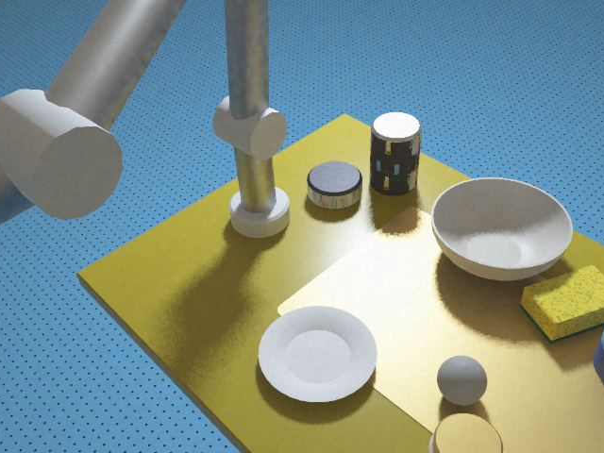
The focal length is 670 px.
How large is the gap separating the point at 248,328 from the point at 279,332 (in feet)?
0.15

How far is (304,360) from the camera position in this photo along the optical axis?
32.41 inches

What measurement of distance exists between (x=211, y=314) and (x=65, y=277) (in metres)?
1.45

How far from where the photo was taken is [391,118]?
1012mm

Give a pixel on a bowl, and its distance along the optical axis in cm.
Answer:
(500, 227), 97.6 cm

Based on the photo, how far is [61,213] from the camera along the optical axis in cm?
45.0

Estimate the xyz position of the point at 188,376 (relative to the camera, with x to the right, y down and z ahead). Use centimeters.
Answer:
(-13.9, 18.3, 81.9)

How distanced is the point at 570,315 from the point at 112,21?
613 mm

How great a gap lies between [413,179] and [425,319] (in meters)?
0.26

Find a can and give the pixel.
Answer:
[334, 185]

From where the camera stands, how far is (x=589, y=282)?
85.1cm

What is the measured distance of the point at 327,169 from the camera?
105.0 centimetres

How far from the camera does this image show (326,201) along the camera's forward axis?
1019 mm

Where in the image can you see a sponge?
(570,303)

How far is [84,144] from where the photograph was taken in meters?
0.44

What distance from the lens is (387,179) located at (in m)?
1.02

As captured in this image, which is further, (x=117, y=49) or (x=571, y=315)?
(x=571, y=315)

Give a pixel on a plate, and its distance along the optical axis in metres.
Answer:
(317,354), 0.829 metres

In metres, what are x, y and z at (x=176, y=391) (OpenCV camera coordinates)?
(-0.348, 0.455, 1.844)

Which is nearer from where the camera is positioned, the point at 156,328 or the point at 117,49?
the point at 117,49
